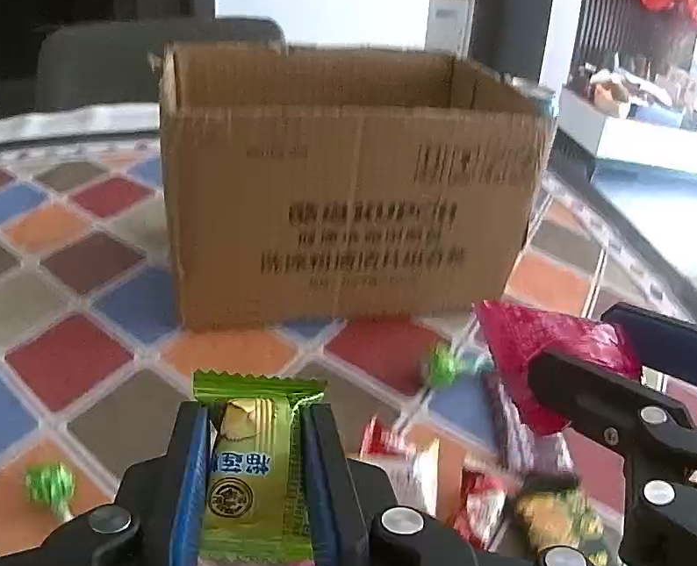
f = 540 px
1. How far away does the pink bag seen at (542, 345) sit from the point where this was shot? [centimeters] Tell me briefly.
16.0cm.
2. Range to the point at (469, 363)? [centimeters] Tell me briefly.
33.5cm, roughly.
3. Given 30cm, is the small green snack packet seen at (253, 476) nearer the camera than that?
yes
4. what is distance between the small green snack packet seen at (253, 476) and the open cardboard box seen at (349, 196)
[centimeters] Tell me briefly.
21.0cm
5. Which of the open cardboard box seen at (349, 196) or the point at (678, 196) is the shorter distance from the camera? Tell me briefly.
The open cardboard box seen at (349, 196) is closest.
6. Depth of the point at (269, 524) from the viewer? [centimeters] Tell me briefly.
The point at (269, 524) sits about 10.7cm away.
7. Which has the larger distance to the camera, the point at (298, 173) or the point at (430, 290)? Tell me briefly.
The point at (430, 290) lies farther out.
8. Who's farther from the camera here, the point at (674, 26) or the point at (471, 136)? Tell me briefly.
The farther one is the point at (674, 26).
